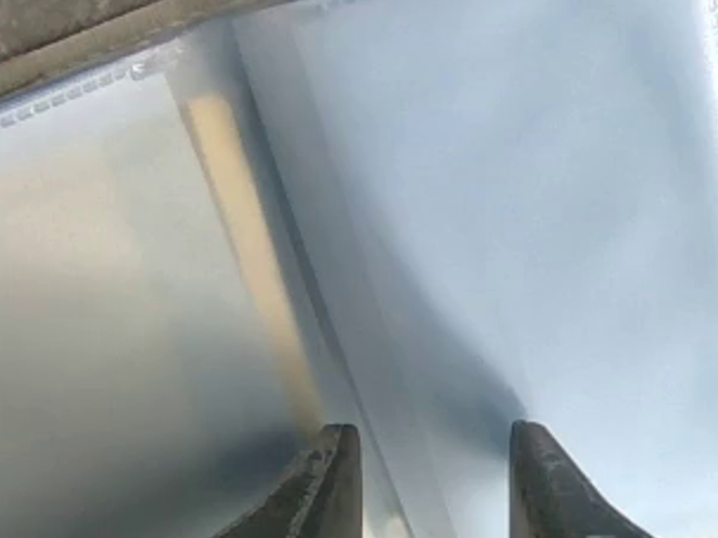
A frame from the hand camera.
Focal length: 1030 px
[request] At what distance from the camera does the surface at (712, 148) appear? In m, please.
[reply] 0.123 m.
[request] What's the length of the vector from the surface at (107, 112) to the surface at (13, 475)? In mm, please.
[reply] 44 mm.
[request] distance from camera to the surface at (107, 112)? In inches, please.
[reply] 4.9 in.
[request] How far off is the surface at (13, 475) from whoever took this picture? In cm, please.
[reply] 12.3 cm.
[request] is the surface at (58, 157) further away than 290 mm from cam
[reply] No.
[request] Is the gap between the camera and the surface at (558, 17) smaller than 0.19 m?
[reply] Yes.
